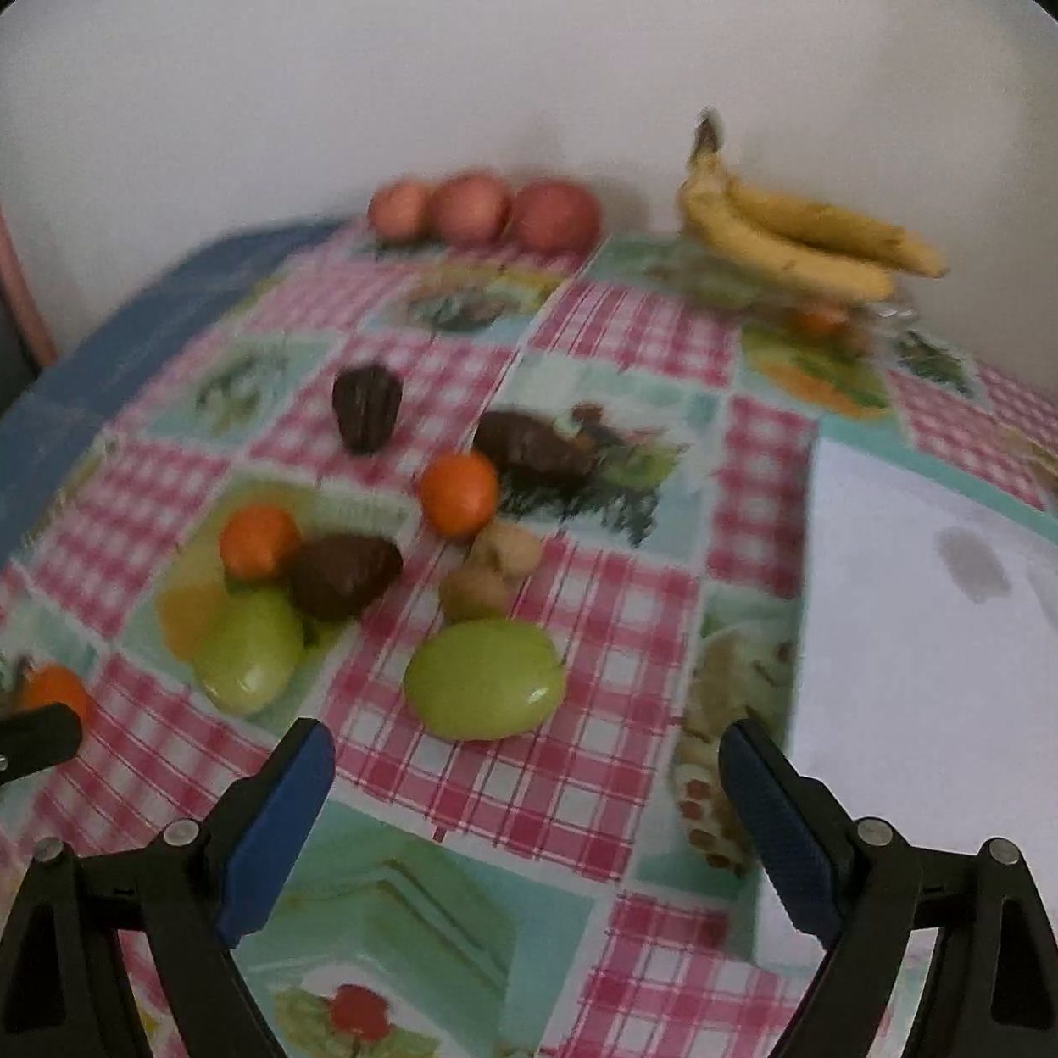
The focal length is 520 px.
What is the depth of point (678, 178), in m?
0.350
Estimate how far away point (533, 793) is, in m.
0.161
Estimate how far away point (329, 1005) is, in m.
0.119
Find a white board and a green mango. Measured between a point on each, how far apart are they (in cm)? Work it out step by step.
White board: at (942, 644), depth ≈ 17.5 cm
Green mango: at (485, 679), depth ≈ 15.0 cm
Difference across the image ≈ 19.7 cm
Depth difference = 17.5 - 15.0 = 2.5 cm
Straight-line distance = √(difference across the image² + depth difference²) = √(19.7² + 2.5²) = 19.9 cm
